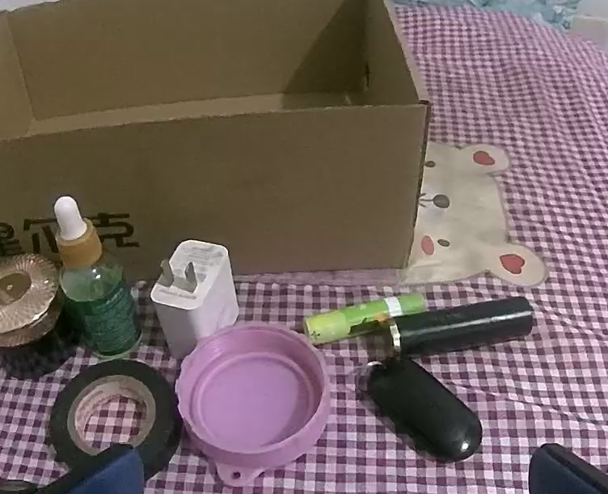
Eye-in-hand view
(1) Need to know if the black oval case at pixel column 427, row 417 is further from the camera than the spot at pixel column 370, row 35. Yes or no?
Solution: No.
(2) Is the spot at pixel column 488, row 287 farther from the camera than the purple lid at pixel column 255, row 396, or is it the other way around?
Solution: The spot at pixel column 488, row 287.
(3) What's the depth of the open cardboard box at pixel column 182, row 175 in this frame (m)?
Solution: 0.291 m.
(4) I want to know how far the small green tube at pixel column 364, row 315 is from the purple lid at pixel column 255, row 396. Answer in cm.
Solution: 6.9 cm.
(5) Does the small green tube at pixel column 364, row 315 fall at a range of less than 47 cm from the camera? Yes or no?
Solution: Yes.
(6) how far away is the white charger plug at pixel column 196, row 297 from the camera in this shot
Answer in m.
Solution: 0.274 m.
